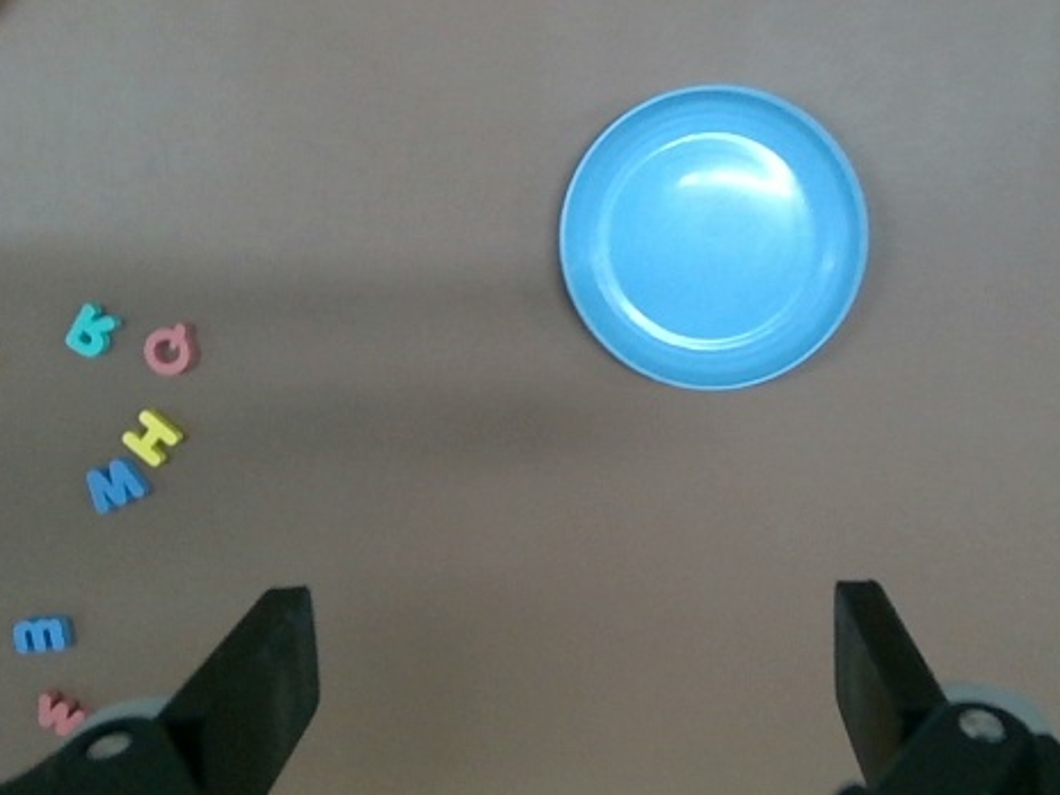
object width the blue plate seen at [716, 241] (cm) = 20.1
the blue plate seen at [716, 241] camera depth (cm) = 59.2
